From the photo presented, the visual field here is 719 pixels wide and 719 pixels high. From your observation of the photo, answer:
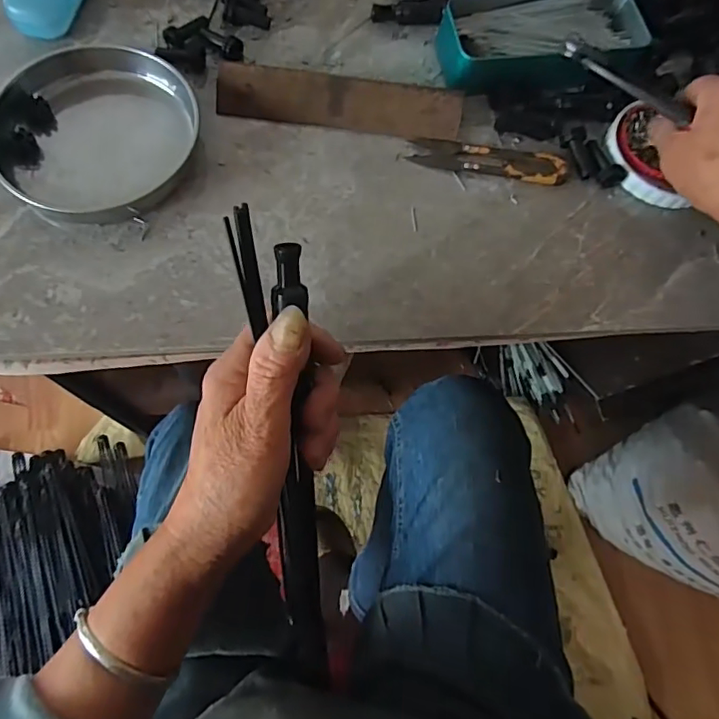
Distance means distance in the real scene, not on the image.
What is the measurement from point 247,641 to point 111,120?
1.420 feet

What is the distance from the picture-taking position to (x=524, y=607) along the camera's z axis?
0.509 meters

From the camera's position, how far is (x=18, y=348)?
1.062 ft

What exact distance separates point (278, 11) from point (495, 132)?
0.211m

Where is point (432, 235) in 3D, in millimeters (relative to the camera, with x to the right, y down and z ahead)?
(51, -89, 384)

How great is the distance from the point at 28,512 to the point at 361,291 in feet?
2.850

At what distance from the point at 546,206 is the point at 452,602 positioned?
12.96 inches

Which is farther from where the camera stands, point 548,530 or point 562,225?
point 548,530

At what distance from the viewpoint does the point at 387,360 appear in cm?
111.2

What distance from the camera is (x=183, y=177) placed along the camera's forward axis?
0.370m

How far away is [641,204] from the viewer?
42.0 centimetres

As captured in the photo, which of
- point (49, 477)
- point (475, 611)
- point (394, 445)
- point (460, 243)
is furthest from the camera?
point (49, 477)

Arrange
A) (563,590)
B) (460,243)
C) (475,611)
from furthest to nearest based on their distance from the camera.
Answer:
(563,590) > (475,611) > (460,243)

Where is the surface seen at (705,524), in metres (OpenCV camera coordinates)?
(0.526, 0.247, 0.918)

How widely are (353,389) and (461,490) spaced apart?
60.1cm

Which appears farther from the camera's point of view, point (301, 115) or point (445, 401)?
point (445, 401)

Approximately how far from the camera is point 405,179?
393 mm

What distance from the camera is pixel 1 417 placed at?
1.057m

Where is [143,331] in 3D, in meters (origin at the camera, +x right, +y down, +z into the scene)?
(-0.139, -0.018, 0.336)

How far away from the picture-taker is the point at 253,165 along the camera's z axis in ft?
1.256

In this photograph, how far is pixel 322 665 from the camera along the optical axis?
447 mm

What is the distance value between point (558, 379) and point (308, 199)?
0.894 metres

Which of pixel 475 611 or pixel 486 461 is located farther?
pixel 486 461
